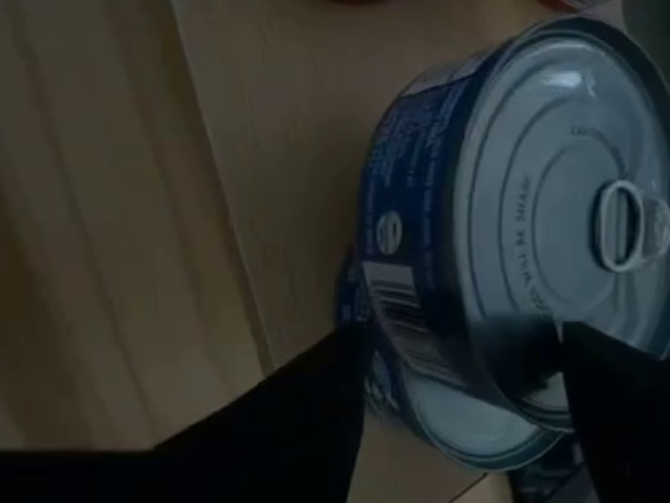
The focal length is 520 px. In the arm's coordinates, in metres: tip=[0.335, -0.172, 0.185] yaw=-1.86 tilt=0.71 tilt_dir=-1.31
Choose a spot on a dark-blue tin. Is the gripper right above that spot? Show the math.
Dark-blue tin: pixel (540, 235)
Where the gripper would land: (464, 342)
Error right in the picture ≈ 0.009 m
Error up in the picture ≈ 0.022 m
Picture right, in the arm's axes = (cos(yaw), sin(yaw)) = (cos(-1.86), sin(-1.86)) = (-0.285, -0.958)
Picture up, in the arm's axes = (-sin(yaw), cos(yaw)) = (0.958, -0.285)
Move = error right * picture right + error up * picture up = 0.009 * (-0.285, -0.958) + 0.022 * (0.958, -0.285) = (0.019, -0.015) m
Target = tip + move = (0.335, -0.172) + (0.019, -0.015) = (0.354, -0.187) m
Length of the move = sqrt(0.019^2 + (-0.015)^2) = 0.024 m
Lined up (within 0.02 m)? 0.024 >= 0.02, so no
